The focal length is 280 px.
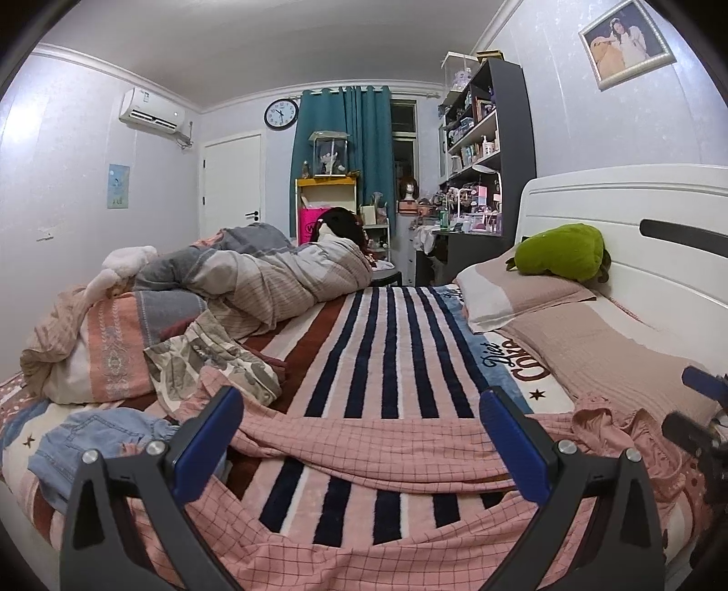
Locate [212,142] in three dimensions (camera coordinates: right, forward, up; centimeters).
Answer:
(-188.8, 271.0, 205.6)

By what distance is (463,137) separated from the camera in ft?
6.103

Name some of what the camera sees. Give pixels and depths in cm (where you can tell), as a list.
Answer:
- light blue denim garment [91, 437]
- pink grid-checked cotton pants [364, 455]: 35.0 cm
- navy-and-white striped blanket [391, 346]: 75.9 cm
- ribbed beige pillow [605, 359]

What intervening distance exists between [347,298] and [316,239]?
102.9 cm

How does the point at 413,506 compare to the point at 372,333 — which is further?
the point at 372,333

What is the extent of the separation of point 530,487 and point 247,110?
12.514ft

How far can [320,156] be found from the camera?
8.610 feet

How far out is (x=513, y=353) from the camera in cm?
66.1

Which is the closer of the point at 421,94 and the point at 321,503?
the point at 321,503

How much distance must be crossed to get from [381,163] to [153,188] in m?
2.459

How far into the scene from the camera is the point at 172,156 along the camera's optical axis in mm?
2283

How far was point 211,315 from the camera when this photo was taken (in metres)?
0.571

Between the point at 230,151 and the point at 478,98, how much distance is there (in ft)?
9.166

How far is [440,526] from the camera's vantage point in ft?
0.793

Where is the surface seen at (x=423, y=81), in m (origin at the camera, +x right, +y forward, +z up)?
(0.710, 2.383, 2.589)

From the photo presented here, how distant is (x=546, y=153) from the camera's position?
3.835ft

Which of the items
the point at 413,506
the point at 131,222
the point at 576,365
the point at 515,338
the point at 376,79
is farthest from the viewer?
the point at 376,79

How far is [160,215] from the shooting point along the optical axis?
2290 millimetres
